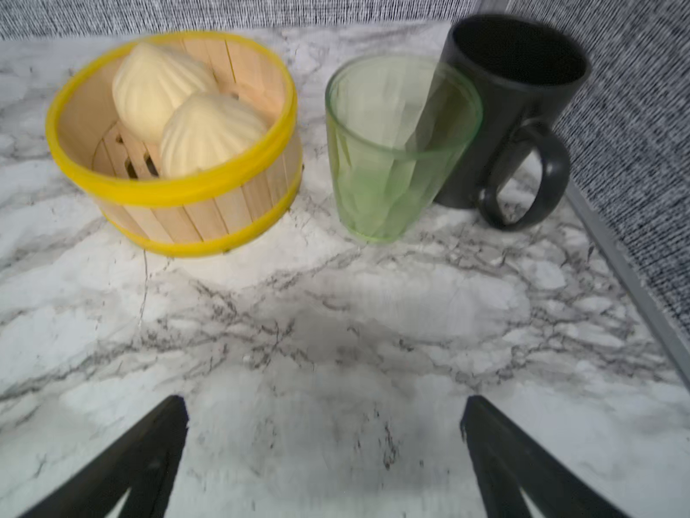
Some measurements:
- What's the camera's distance to point column 602, row 254?
- 23 cm
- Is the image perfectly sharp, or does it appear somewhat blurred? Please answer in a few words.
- Somewhat blurred
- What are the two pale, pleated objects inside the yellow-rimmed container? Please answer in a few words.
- Steamed buns or dumplings
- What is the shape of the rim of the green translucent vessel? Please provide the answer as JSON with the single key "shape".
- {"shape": "round"}
